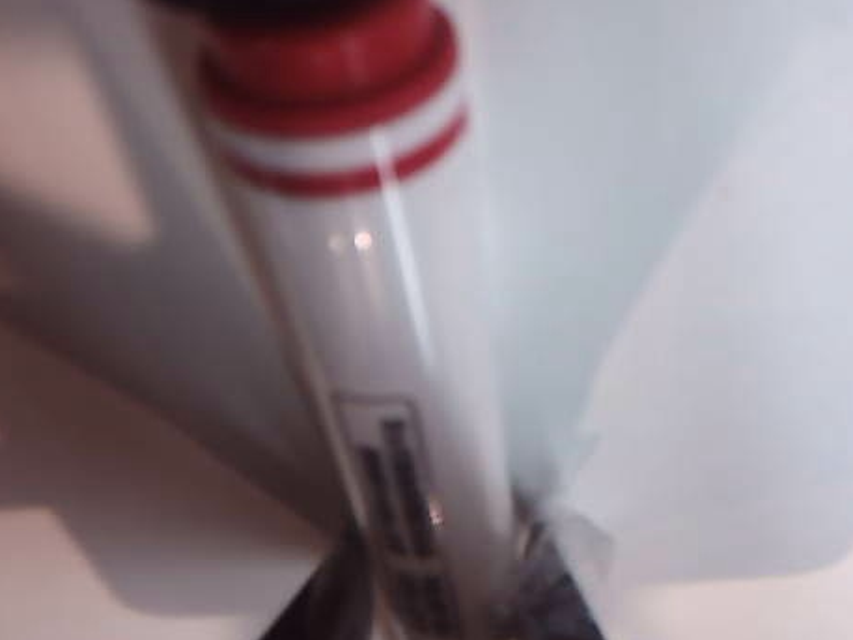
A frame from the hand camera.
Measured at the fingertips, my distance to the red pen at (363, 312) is 4.5 cm.
